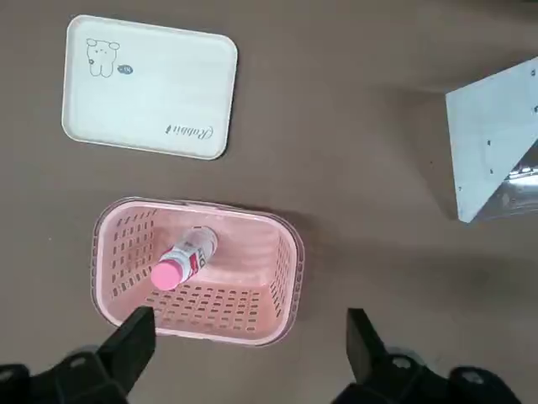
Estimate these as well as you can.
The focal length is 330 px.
Measured across, the pink basket comes to twenty centimetres.
The pink cap is roughly four centimetres across.
In real life, the pink basket is about thirty centimetres long.
